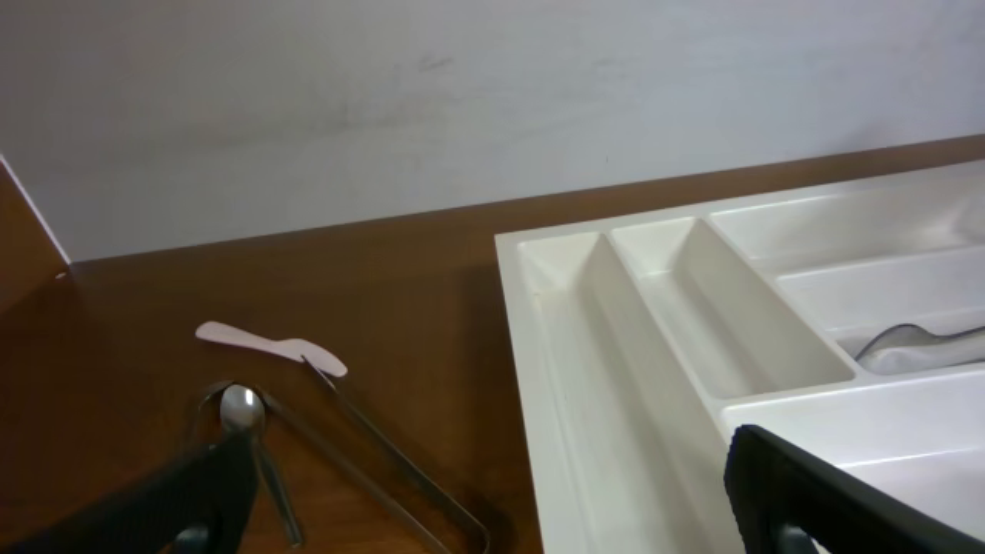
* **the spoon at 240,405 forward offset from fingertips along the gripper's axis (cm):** 19.8
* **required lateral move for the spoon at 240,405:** left
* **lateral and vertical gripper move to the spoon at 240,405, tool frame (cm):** 17.5 to the left, 15.8 down
